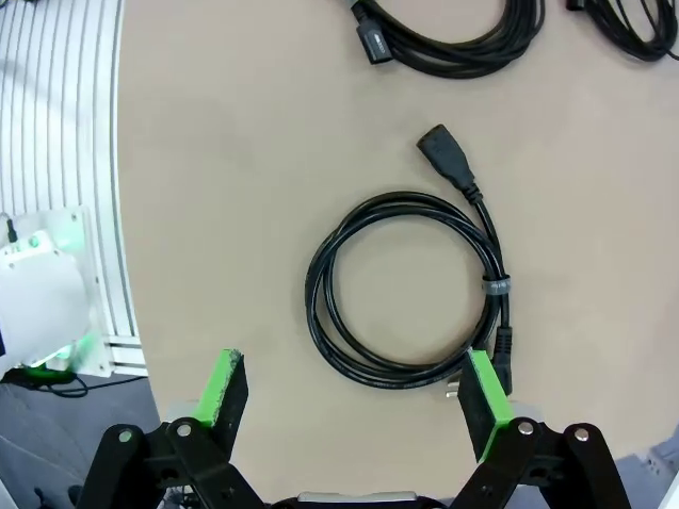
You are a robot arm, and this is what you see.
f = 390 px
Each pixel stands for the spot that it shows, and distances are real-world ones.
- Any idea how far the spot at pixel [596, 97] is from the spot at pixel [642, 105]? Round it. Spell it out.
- Six centimetres.
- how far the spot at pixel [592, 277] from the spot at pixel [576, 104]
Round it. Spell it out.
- Fourteen centimetres.
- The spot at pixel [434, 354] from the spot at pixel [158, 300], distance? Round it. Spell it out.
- Twenty-three centimetres.
